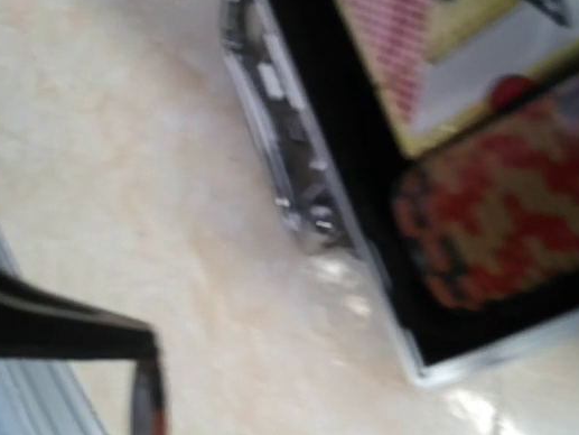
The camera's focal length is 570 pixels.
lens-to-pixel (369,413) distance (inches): 7.3
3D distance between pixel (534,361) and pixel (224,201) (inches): 5.4
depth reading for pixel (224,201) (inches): 9.3
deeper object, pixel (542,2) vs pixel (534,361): pixel (534,361)
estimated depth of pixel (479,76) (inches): 5.5
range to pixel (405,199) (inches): 5.2
